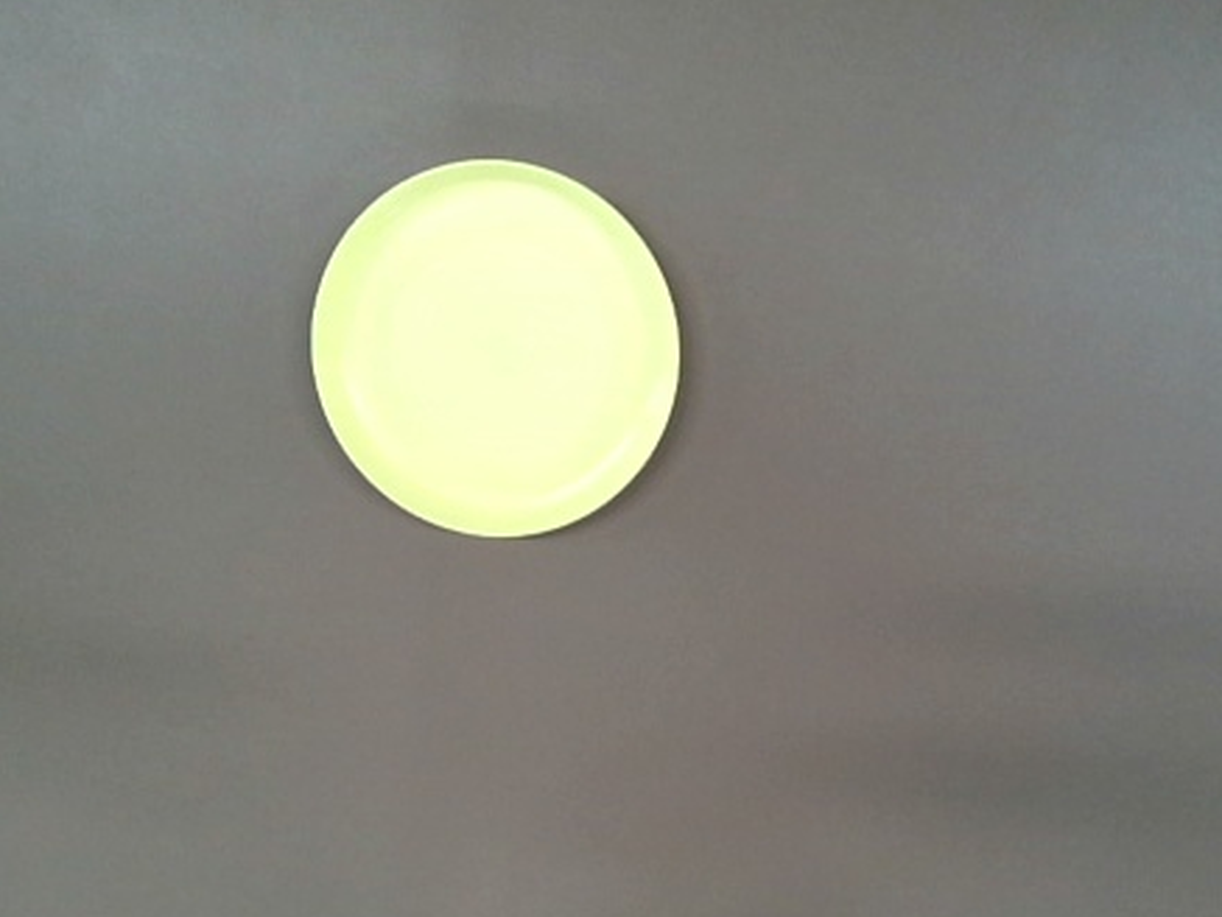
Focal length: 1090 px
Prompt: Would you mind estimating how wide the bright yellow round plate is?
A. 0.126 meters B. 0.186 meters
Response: B. 0.186 meters

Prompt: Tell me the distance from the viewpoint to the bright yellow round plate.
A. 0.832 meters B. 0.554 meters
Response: B. 0.554 meters

